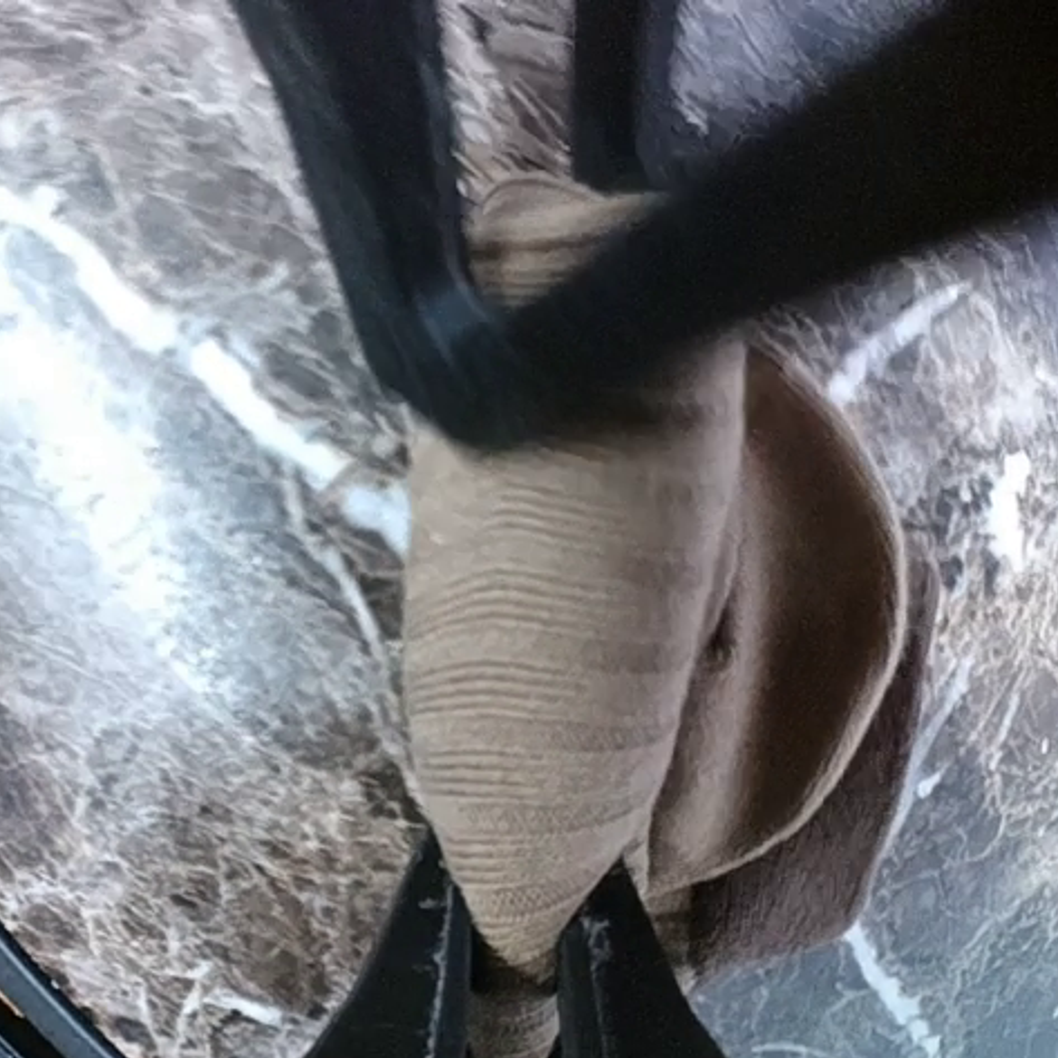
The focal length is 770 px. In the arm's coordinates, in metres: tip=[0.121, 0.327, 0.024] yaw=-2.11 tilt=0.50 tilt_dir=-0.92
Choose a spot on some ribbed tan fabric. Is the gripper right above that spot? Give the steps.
Ribbed tan fabric: pixel (665, 631)
Spot straight below the gripper: (506, 812)
Offset right in the picture ≈ 0.010 m
Offset up in the picture ≈ 0.025 m
Picture right, in the arm's axes = (cos(yaw), sin(yaw)) = (cos(-2.11), sin(-2.11)) = (-0.513, -0.858)
Picture up, in the arm's axes = (-sin(yaw), cos(yaw)) = (0.858, -0.513)
Move = offset right * picture right + offset up * picture up = 0.010 * (-0.513, -0.858) + 0.025 * (0.858, -0.513) = (0.016, -0.021) m
New position = tip + move = (0.121, 0.327) + (0.016, -0.021) = (0.137, 0.306) m
Length of the move = sqrt(0.016^2 + (-0.021)^2) = 0.026 m
Lined up (within 0.02 m)? 0.026 >= 0.02, so no
